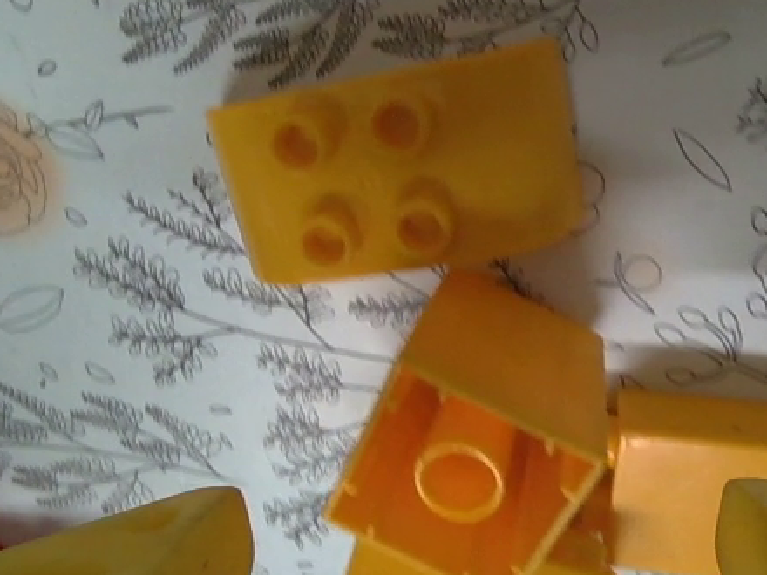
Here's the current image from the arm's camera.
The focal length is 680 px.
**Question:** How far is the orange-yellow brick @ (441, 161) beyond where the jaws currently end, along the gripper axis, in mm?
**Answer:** 31

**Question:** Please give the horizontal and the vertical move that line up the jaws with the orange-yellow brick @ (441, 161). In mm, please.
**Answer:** left: 6 and up: 41

